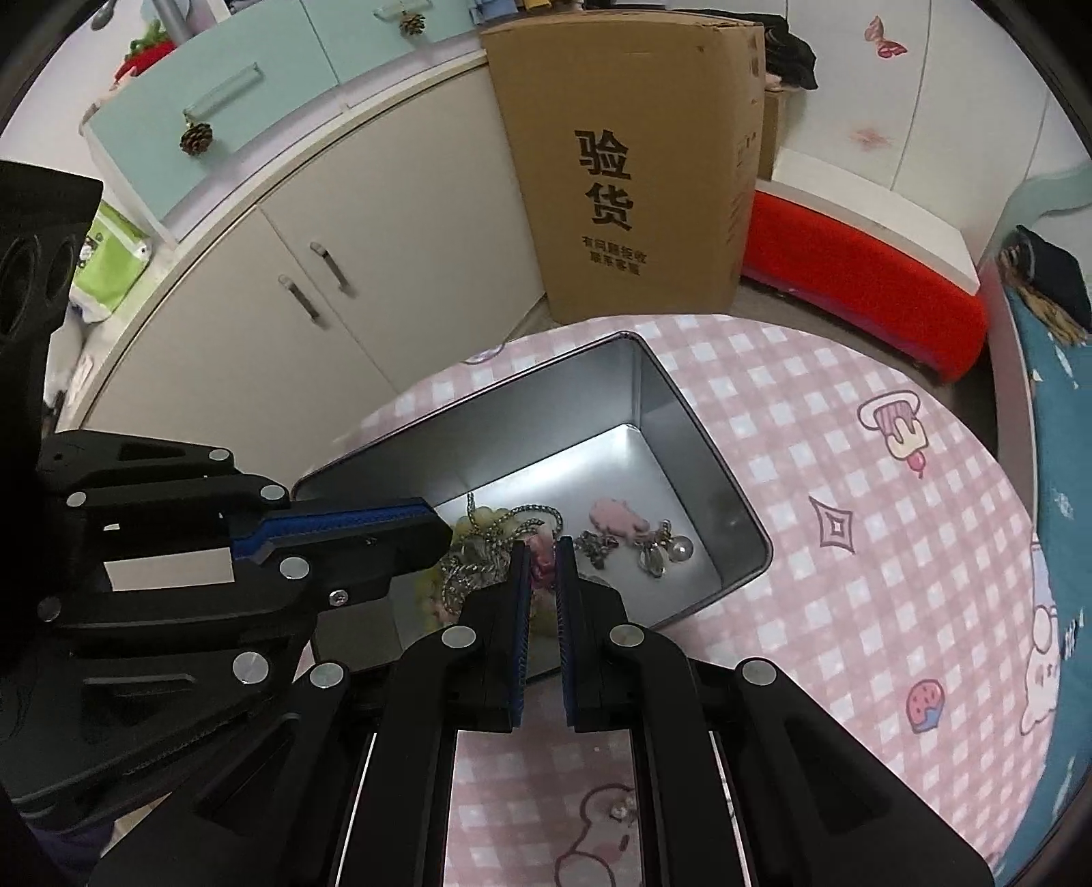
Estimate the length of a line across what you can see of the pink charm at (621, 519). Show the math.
Actual span ≈ 2.7 cm
Edge pixels: (590, 510), (649, 528)
Span in the image = √((649 - 590)² + (528 - 510)²) = 62 px
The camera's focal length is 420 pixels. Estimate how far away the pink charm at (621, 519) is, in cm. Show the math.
Depth = focal length × actual span / span in the image = 420 × 2.7 / 62 = 18.3 cm
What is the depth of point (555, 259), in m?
0.955
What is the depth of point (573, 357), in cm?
14.4
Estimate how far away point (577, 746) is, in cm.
14.4
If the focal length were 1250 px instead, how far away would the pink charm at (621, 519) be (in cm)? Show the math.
Depth = focal length × actual span / span in the image = 1250 × 2.7 / 62 = 54.4 cm
